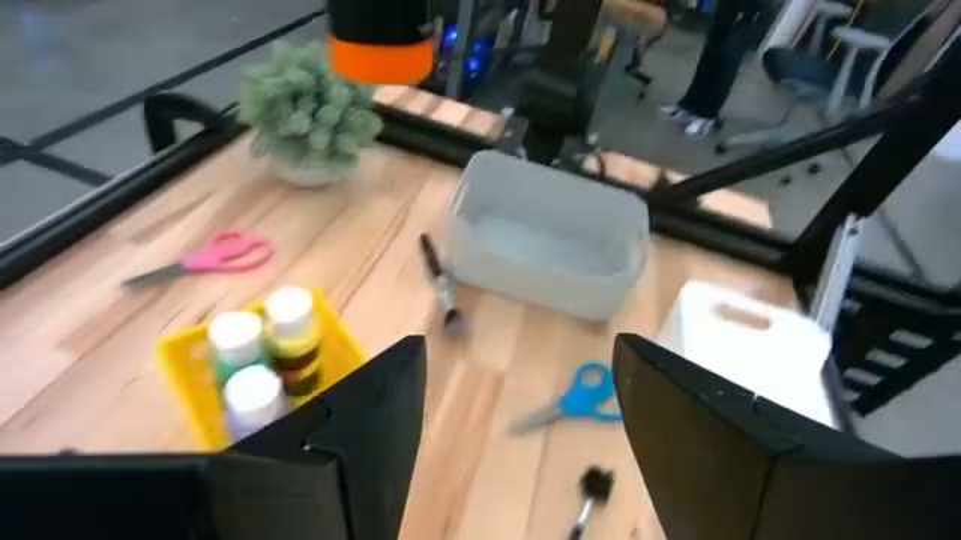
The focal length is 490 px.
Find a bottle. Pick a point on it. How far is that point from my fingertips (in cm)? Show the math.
Where the fingertips would meet: at (528, 359), depth ≈ 11.0 cm
Bottle: at (289, 306), depth ≈ 30.4 cm
Forward = object depth − fingertip depth = 30.4 − 11.0 = 19.4 cm
Right of the fingertips ≈ -13.2 cm
Down from the fingertips ≈ 0.1 cm
Total distance = √(forward² + right² + down²) = √(19.4² + (-13.2)² + 0.1²) = 23.5 cm
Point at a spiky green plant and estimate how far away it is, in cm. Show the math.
Pixel: (308, 113)
Edges: (239, 99), (371, 108)
Apparent span = √((371 − 239)² + (108 − 99)²) = 132 px
Actual span ≈ 12.9 cm
Depth = focal length × actual span ÷ apparent span = 490 × 12.9 ÷ 132 = 47.9 cm
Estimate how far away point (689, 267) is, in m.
0.600
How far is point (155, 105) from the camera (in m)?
0.563
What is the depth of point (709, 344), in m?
0.473
